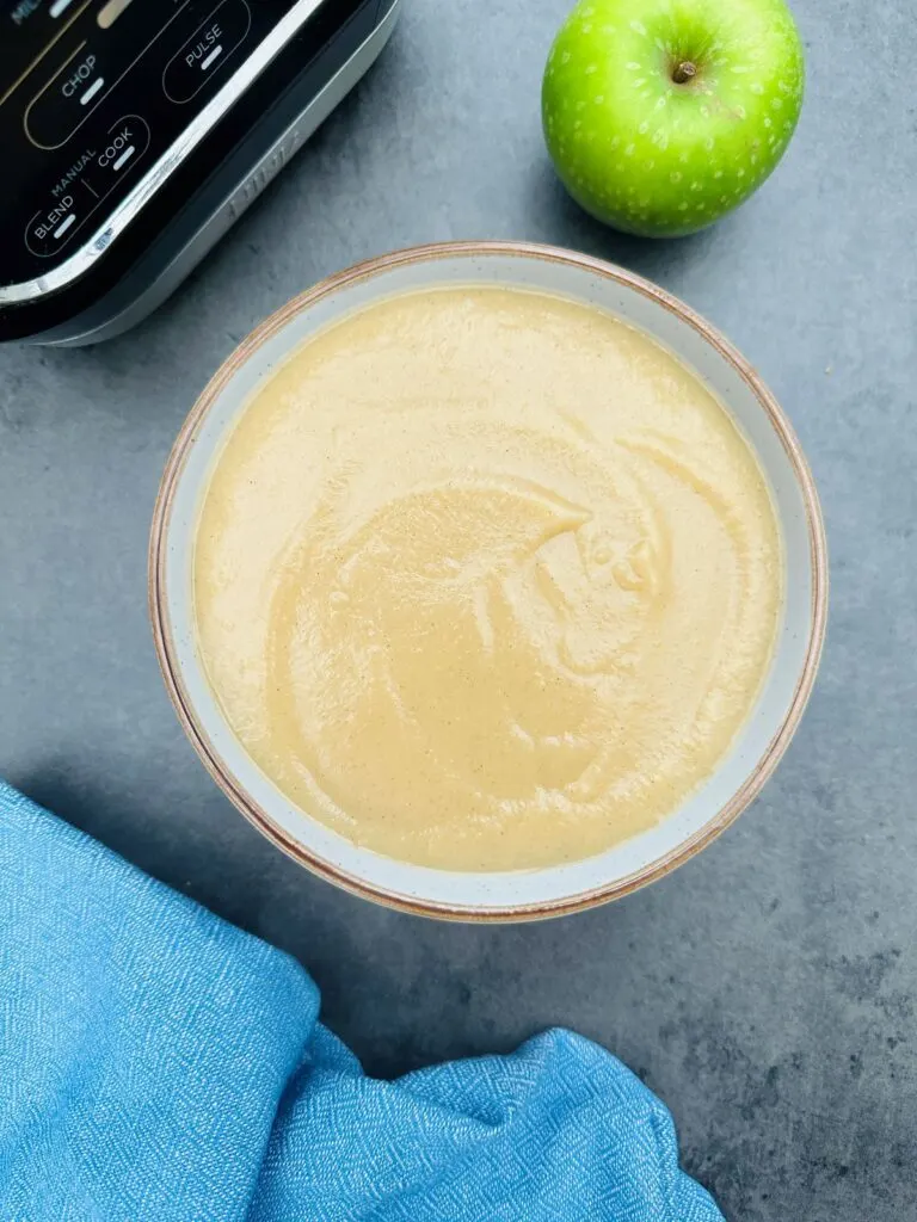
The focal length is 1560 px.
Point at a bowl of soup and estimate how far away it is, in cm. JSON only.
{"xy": [487, 579], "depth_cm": 39.7}
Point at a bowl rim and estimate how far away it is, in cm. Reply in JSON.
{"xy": [260, 813], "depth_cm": 39.6}
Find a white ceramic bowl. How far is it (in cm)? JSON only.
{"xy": [525, 882], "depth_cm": 40.9}
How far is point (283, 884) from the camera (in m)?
0.476
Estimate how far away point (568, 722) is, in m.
0.400
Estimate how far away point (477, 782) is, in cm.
40.3
